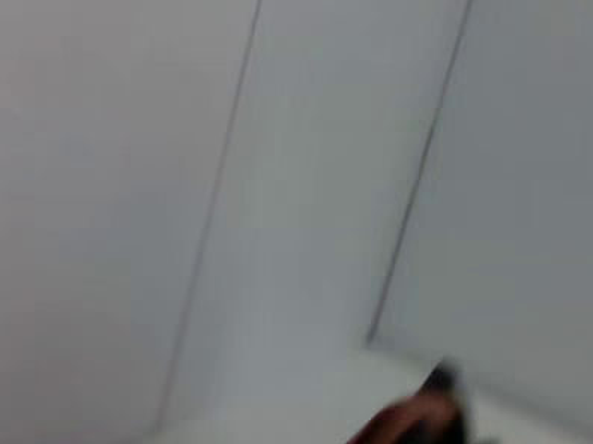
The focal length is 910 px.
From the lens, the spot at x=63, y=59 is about 50.4 centimeters away.
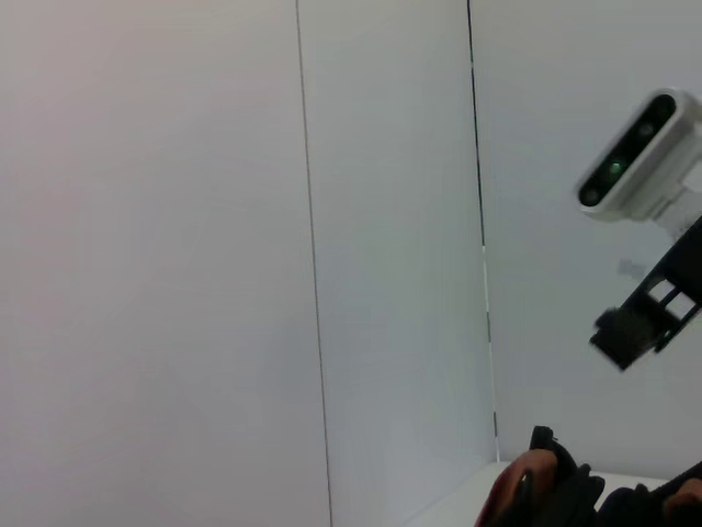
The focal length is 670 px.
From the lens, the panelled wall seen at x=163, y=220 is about 48.0 centimeters away.
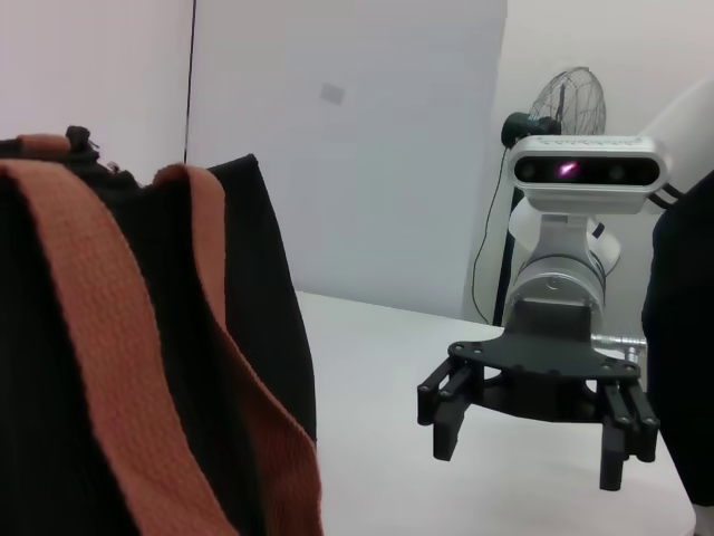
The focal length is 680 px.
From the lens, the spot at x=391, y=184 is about 88.1 centimeters away.
